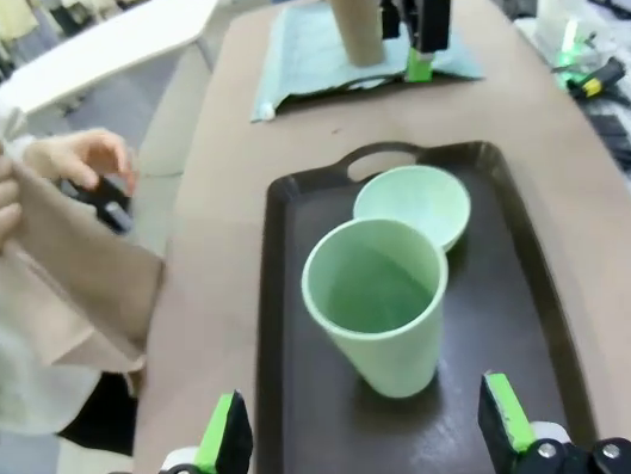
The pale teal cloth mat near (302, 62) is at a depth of 74.0 centimeters.
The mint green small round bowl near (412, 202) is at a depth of 46.0 centimeters.
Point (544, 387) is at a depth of 32.7 centimeters.
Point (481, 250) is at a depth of 43.0 centimeters.
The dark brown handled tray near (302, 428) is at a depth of 36.5 centimeters.
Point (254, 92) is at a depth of 73.7 centimeters.
